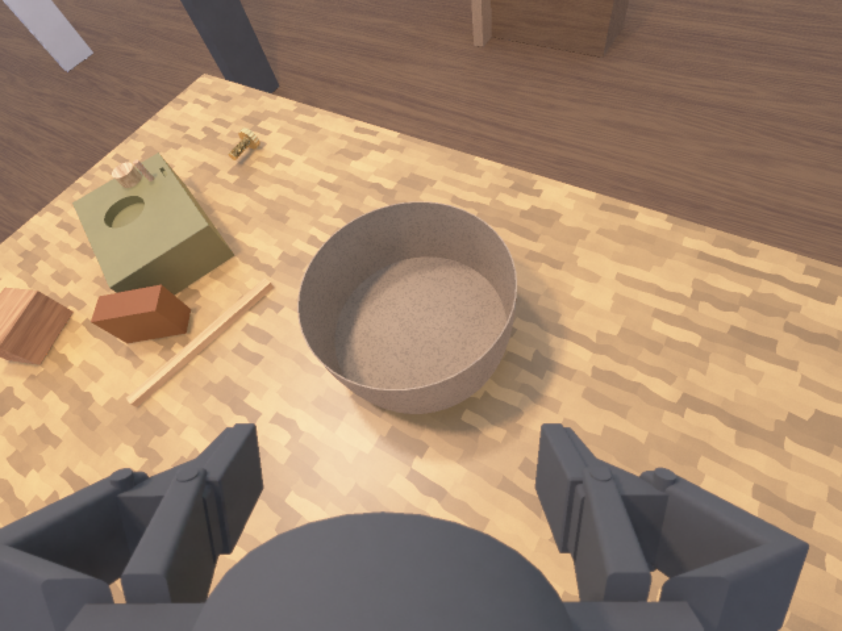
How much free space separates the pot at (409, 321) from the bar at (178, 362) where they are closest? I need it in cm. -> Approximately 8.9 cm
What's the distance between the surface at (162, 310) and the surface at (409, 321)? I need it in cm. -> Approximately 24.8 cm
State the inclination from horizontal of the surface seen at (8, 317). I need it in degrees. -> Approximately 1 degree
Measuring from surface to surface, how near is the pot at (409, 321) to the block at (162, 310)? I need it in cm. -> Approximately 16.4 cm
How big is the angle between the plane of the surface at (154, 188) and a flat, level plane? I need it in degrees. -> Approximately 0 degrees
